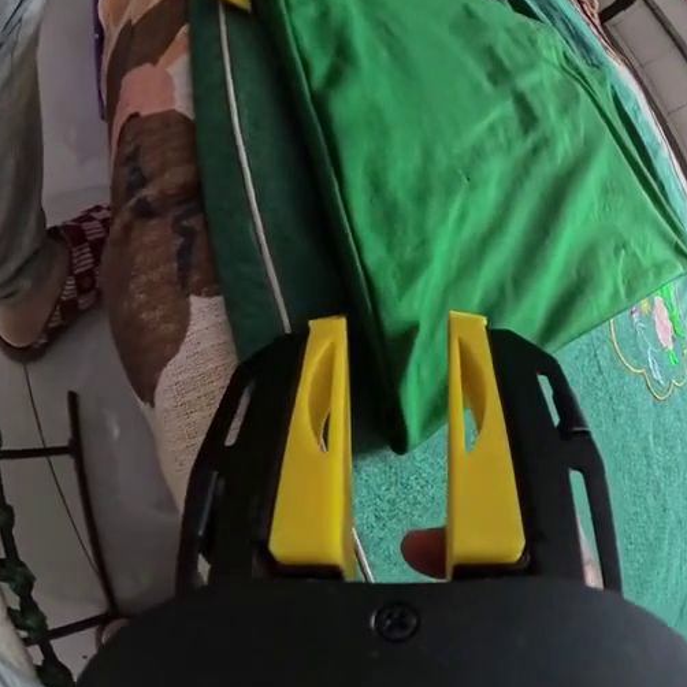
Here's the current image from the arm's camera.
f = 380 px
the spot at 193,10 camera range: 19 cm
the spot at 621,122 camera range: 46 cm
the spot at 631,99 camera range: 52 cm
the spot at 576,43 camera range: 49 cm
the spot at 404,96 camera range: 23 cm
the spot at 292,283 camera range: 19 cm
